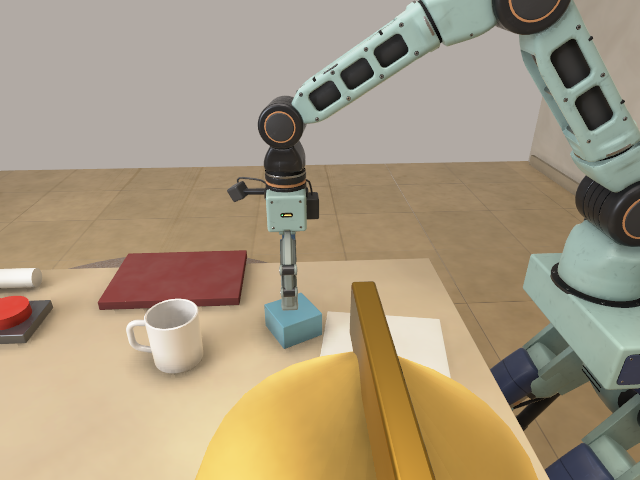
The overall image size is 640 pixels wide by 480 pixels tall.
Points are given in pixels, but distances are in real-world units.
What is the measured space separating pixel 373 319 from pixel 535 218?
326.7cm

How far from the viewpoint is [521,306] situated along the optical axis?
2255mm

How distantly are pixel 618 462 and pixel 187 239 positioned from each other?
2.522 m

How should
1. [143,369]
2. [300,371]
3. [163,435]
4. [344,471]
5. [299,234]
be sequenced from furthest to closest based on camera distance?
[299,234], [143,369], [163,435], [300,371], [344,471]

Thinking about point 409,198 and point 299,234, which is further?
point 409,198

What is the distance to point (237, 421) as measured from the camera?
314 mm

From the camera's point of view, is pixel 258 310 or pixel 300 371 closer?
pixel 300 371

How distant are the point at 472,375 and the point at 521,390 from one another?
1.089 ft

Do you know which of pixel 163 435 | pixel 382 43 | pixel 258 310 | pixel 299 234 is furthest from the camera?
pixel 299 234

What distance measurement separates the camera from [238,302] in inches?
36.76

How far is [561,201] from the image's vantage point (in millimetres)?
3434

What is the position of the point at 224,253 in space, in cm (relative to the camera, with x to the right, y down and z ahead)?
(-22.7, 3.2, 108.9)

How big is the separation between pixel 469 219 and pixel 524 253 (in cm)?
51.3

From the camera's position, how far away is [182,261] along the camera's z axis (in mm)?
1055

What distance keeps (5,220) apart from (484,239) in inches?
125.60

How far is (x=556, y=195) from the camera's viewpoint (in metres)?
3.540

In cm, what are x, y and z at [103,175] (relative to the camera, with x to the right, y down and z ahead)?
(-185.5, -55.3, 393.0)

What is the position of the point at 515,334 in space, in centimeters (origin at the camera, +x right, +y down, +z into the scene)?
(88.1, 42.6, 206.6)

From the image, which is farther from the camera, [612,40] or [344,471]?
[612,40]

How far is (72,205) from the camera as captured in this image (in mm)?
3356

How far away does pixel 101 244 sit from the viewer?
111.07 inches

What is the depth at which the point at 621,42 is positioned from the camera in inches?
119.51

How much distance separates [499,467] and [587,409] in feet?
5.702
